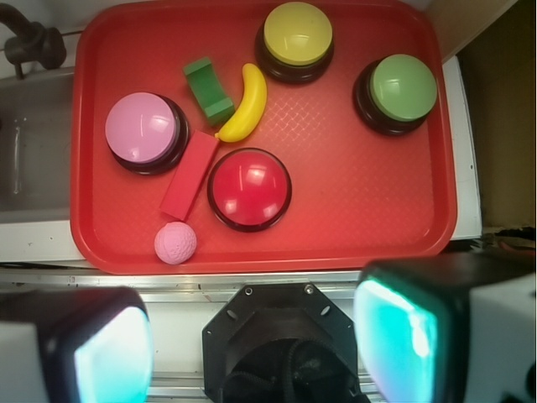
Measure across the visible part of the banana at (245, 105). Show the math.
True size ≈ 8.1 cm
Edge pixels: (231, 142), (260, 71)
Size in the image = sqrt((260 - 231)^2 + (142 - 71)^2) = 77 px
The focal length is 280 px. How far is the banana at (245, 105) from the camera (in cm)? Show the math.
Distance from the camera = focal length * true size / size in the image = 280 * 8.1 / 77 = 29.5 cm
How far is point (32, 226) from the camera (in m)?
0.29
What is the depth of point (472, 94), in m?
0.30
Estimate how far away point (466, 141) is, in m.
0.30
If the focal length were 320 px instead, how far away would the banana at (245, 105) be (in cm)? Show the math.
Distance from the camera = focal length * true size / size in the image = 320 * 8.1 / 77 = 33.7 cm
